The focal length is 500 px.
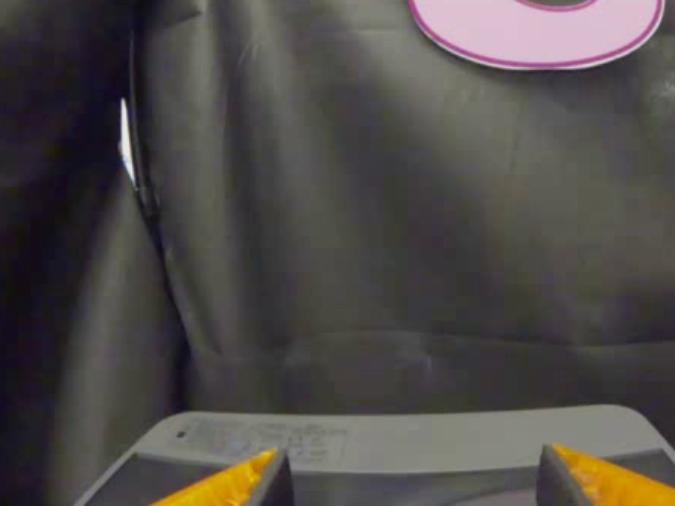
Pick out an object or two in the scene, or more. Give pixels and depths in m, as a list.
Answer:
- top-loading washing machine [408,436]: 0.305 m

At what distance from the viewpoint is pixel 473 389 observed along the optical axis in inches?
16.83

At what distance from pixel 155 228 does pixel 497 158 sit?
1.072 feet

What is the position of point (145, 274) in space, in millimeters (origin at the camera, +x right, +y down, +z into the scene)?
(-187, 23, 456)

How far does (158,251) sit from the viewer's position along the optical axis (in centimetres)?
47.3

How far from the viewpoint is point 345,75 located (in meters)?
0.390

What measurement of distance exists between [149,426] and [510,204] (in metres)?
0.413

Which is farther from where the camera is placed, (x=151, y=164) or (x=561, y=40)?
(x=151, y=164)

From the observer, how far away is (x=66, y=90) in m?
0.358

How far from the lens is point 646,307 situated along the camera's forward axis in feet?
1.221

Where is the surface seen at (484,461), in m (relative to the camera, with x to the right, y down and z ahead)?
(0.084, 0.146, 0.268)

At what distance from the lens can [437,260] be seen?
41.1 cm

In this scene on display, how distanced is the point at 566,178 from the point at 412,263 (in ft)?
0.500

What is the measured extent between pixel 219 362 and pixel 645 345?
0.406 meters

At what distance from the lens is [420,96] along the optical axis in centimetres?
38.0

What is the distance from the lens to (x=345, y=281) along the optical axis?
1.416 feet
